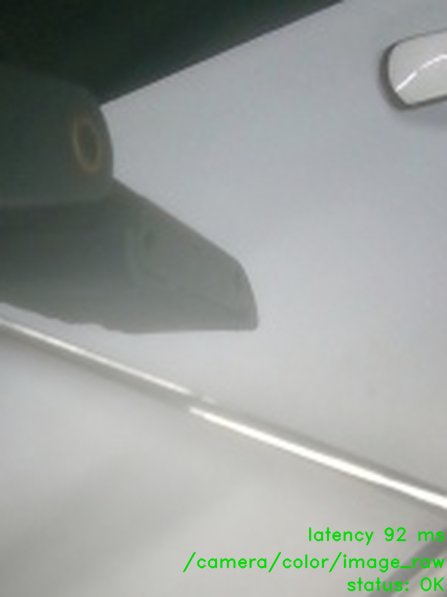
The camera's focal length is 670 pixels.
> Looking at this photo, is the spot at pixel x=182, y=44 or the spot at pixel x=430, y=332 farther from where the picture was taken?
The spot at pixel x=182, y=44.
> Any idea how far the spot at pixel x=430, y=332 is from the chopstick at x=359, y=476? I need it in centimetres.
4.0 cm.
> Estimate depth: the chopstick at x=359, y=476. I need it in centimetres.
15.0 cm.
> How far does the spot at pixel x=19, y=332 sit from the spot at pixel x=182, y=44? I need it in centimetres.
13.2 cm.
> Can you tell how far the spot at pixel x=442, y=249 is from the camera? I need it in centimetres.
17.0 cm.
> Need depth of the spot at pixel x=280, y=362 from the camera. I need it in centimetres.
15.4 cm.
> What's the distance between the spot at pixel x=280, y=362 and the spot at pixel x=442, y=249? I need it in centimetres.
5.3 cm.
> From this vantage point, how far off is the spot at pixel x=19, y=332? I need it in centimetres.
14.3 cm.
